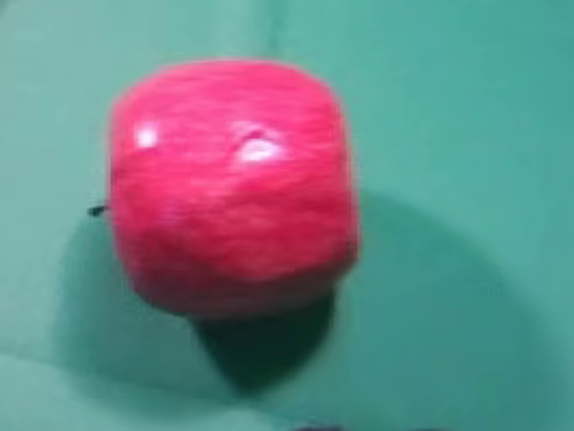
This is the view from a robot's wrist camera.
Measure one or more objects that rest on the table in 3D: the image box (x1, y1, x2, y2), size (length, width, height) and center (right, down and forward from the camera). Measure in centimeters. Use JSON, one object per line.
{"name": "red apple", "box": [108, 58, 360, 321], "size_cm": [6.4, 6.1, 7.9], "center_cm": [-1.4, 0.2, 31.4]}

